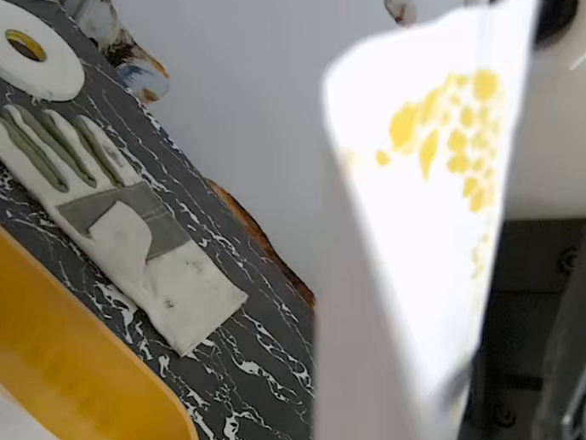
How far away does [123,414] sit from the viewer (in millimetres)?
360

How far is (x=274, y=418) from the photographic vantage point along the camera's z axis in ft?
1.69

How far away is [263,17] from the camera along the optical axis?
0.72m

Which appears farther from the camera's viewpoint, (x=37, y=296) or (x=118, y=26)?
(x=118, y=26)

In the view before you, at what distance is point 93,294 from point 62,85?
24.7 centimetres

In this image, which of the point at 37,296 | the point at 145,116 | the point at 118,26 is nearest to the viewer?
the point at 37,296

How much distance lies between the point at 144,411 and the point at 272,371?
21.9 cm

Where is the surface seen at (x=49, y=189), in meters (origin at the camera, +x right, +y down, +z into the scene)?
(-0.203, -0.020, 0.501)

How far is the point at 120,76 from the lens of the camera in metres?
0.74

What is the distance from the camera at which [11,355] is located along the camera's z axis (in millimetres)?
359

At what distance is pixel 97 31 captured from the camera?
0.80m

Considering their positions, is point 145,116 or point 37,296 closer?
point 37,296

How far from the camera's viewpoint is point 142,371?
0.35 m

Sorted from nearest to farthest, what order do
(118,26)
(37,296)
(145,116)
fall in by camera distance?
(37,296)
(145,116)
(118,26)

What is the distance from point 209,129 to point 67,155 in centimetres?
24.7

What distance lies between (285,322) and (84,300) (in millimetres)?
244

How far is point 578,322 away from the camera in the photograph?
11.5 centimetres

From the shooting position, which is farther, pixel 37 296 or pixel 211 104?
pixel 211 104

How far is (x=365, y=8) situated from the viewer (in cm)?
67.2

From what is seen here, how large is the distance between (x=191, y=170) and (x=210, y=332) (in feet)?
0.80

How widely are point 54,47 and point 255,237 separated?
0.29 meters

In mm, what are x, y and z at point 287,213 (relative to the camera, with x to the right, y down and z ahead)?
(-7, -4, 745)

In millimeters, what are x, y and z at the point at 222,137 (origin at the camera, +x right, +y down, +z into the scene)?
(-88, -92, 763)
